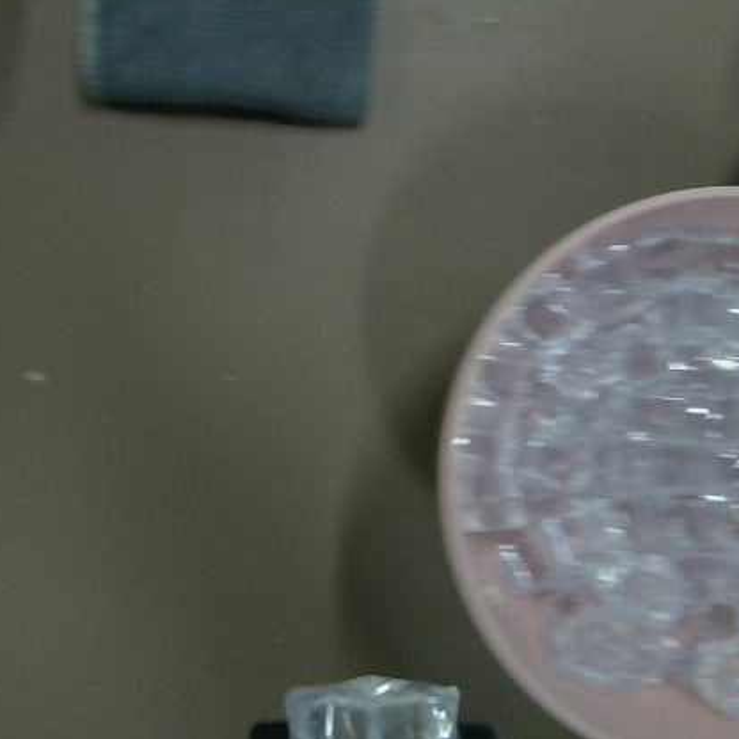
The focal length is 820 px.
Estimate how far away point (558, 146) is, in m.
0.366
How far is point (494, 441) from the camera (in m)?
0.311
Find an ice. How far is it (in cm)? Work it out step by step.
Pixel: (368, 713)
Endpoints: (286, 713), (457, 713)
Size in the image = 457 - 286 = 171 px
Physical size ≈ 2.9 cm
Depth = focal length * physical size / size in the image = 820 * 2.9 / 171 = 13.9 cm
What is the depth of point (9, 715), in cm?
36.0
